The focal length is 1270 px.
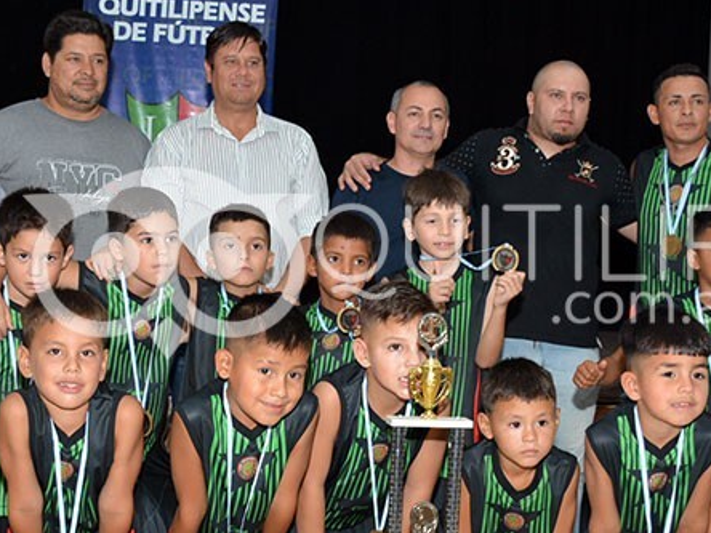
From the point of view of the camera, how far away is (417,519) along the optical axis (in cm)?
282

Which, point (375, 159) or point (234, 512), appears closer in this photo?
point (234, 512)

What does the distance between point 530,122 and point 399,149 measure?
48 cm

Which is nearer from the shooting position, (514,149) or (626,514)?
(626,514)

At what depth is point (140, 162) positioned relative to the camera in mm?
4427

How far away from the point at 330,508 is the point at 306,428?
31 centimetres

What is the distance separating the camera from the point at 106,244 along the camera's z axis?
3.77 metres

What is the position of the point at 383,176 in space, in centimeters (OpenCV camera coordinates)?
(10, -31, 438)

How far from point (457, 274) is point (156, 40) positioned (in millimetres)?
3676

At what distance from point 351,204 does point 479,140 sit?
1.74ft

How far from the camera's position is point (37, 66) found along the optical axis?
8733 mm

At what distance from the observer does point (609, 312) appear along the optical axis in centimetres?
809

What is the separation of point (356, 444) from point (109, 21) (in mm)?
4213

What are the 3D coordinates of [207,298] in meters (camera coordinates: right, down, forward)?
(-0.43, 0.09, 3.74)

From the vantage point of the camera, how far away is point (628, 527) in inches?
134

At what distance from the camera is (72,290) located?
346 cm

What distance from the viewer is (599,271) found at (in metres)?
4.48

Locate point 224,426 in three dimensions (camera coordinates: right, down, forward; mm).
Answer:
(-341, 419, 3345)

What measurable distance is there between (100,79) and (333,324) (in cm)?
128

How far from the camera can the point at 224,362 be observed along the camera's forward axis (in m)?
3.37
